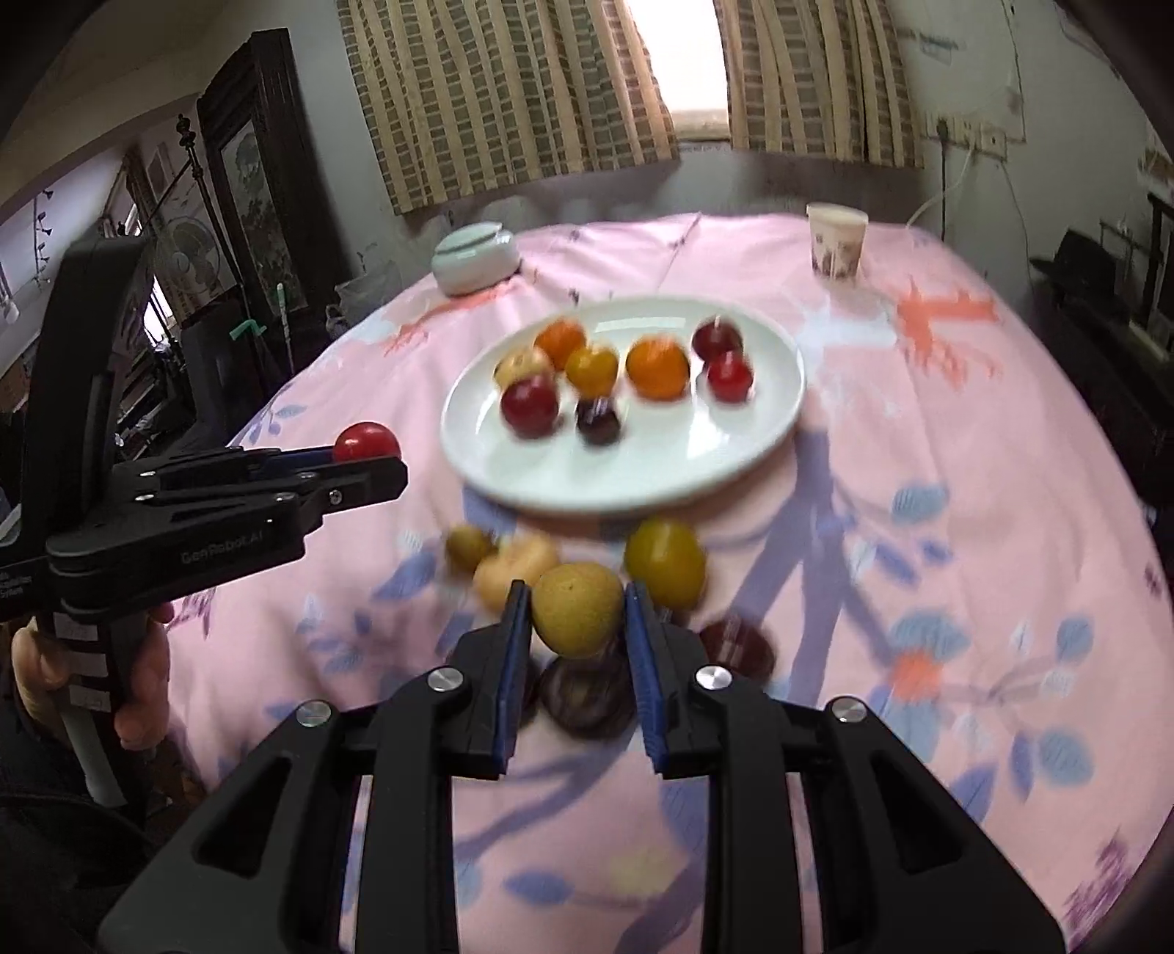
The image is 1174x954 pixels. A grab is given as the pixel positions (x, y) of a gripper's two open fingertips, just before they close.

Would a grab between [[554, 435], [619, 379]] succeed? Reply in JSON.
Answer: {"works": false, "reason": "slips"}

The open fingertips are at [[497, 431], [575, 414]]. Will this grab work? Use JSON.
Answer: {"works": true}

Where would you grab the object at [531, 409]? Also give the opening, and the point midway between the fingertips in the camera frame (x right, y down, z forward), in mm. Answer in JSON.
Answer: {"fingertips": [[481, 434], [592, 407]], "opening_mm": 83, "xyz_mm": [-33, -41, 316]}

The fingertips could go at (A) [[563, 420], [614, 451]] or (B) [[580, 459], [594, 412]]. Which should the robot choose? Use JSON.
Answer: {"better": "B", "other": "blocked"}

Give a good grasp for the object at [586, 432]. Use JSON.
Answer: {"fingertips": [[564, 443], [637, 425]]}

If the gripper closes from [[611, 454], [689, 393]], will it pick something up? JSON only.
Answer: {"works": false, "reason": "finger_hits_object"}

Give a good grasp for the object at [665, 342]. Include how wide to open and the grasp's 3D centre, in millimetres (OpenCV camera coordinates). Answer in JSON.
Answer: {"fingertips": [[623, 410], [696, 361]], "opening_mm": 77, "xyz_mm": [57, -67, 313]}

